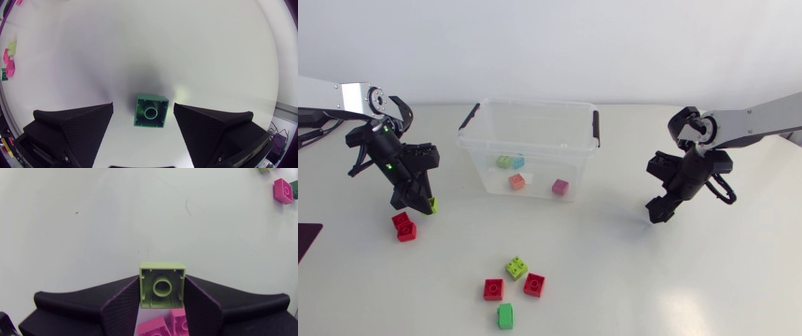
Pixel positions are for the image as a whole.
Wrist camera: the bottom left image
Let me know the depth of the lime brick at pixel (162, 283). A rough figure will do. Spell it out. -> ten centimetres
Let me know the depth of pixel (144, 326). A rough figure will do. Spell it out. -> fourteen centimetres
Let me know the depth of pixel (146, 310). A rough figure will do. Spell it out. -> sixteen centimetres
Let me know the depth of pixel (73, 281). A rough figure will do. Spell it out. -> fifteen centimetres
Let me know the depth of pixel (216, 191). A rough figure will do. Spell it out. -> fifteen centimetres
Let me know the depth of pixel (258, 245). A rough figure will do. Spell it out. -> sixteen centimetres
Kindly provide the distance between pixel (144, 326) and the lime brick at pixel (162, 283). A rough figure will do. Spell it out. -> eight centimetres
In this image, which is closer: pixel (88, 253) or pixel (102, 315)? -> pixel (102, 315)
